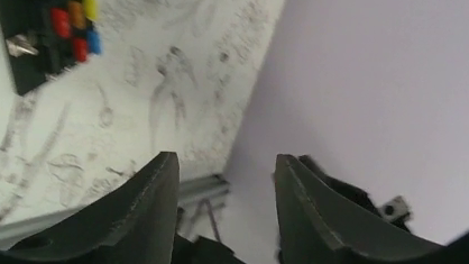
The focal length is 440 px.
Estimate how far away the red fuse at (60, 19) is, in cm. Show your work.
Physical span ≈ 1.9 cm
Opposite edges: (59, 9), (63, 37)
Apparent span = √((63 − 59)² + (37 − 9)²) = 28 px
Distance from the camera = focal length × physical span / apparent span = 440 × 1.9 / 28 = 29.9 cm
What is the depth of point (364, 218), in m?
0.09
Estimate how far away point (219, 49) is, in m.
0.62
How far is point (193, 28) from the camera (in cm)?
53.2
